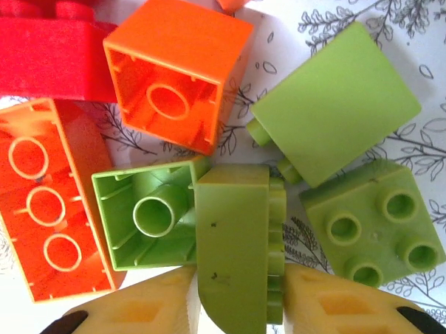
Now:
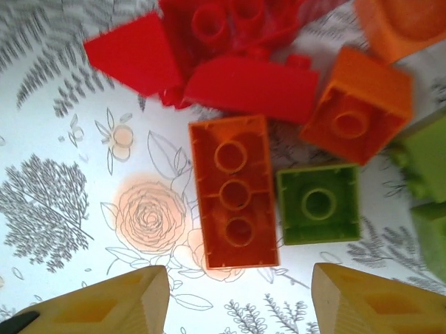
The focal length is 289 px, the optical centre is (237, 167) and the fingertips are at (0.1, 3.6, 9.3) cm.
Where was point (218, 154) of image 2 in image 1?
[13, 156]
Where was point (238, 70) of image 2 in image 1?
out of view
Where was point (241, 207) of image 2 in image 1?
[57, 222]
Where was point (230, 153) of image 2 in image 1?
[28, 153]
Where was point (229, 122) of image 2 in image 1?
[14, 110]
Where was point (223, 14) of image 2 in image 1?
out of view
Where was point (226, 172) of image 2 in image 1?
[29, 178]
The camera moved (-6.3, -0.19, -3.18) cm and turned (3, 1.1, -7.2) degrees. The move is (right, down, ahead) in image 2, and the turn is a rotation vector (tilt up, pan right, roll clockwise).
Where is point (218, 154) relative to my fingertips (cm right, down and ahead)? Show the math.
In image 1: (13, 156)
Lens distortion: small
Corrected for the turn = (13, 156) rotated by (-3, -1.1, 7.2) degrees = (7, 142)
Disparity in x = 7 - 218 = -211 px
Pixels from centre = 7 - 237 = -230 px
Depth = (focal length · move right - pixels from centre · move ahead) / disparity = (289 · (-6.3) - (-230) · (-3.18)) / (-211) = (-1820.7 - 731.4) / (-211) = -2552.1 / (-211) = 12.1 cm
Right of the camera = (x - centre x) · depth / focal length = (218 - 237) · 12.1 / 289 = -0.8 cm
Down from the camera = (y - centre y) · depth / focal length = (154 - 167) · 12.1 / 289 = -0.5 cm
Offset = (right, down, depth) - fingertips = (-0.8, -0.5, 12.1) - (0.1, 3.6, 9.3) = (-0.9, -4.1, 2.8) cm
Between the fingers? no
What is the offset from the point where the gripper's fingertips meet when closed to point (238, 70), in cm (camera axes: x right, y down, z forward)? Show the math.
In image 1: out of view, so can't triangulate
Estimated depth ≈ 10.4 cm
Right of the camera = (x - centre x) · depth / focal length = (238 - 237) · 10.4 / 289 = 0.0 cm
Down from the camera = (y - centre y) · depth / focal length = (70 - 167) · 10.4 / 289 = -3.5 cm
Offset = (right, down, depth) - fingertips = (0.0, -3.5, 10.4) - (0.1, 3.6, 9.3) = (-0.1, -7.1, 1.1) cm
Between the fingers? no
